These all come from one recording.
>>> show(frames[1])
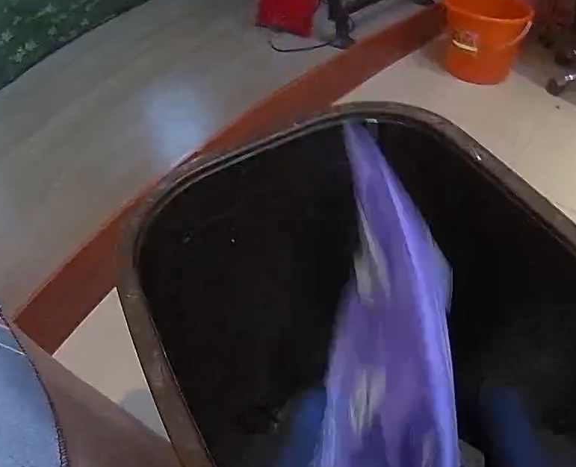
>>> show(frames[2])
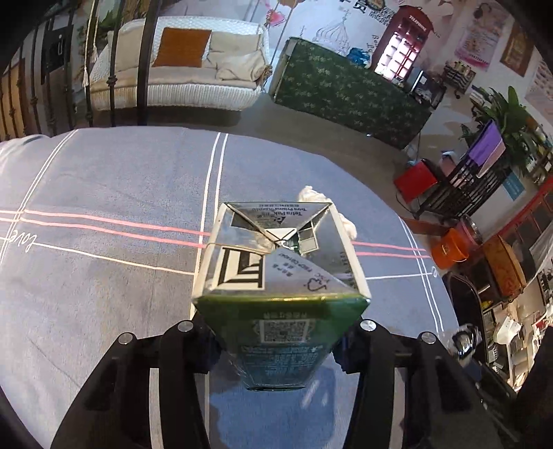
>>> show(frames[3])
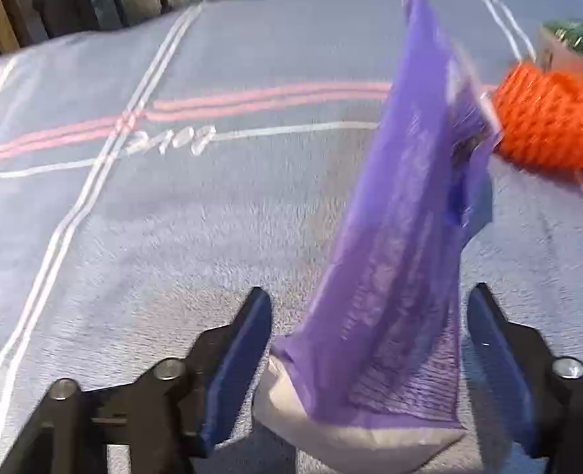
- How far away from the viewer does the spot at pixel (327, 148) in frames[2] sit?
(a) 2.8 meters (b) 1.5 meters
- b
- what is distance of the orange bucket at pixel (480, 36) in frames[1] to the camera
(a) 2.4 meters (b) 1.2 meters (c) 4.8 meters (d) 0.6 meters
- b
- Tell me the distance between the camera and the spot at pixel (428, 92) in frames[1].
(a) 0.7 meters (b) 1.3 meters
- b
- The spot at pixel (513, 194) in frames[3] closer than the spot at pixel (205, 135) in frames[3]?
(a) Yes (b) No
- a
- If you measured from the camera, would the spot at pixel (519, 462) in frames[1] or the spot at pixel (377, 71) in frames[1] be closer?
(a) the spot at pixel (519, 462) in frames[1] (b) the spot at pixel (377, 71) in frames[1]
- a
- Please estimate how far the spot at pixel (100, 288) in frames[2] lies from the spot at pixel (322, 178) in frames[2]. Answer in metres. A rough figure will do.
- 0.3 meters.
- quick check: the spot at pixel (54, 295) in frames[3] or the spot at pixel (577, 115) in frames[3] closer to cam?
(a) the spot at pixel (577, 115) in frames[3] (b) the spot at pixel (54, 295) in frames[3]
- a
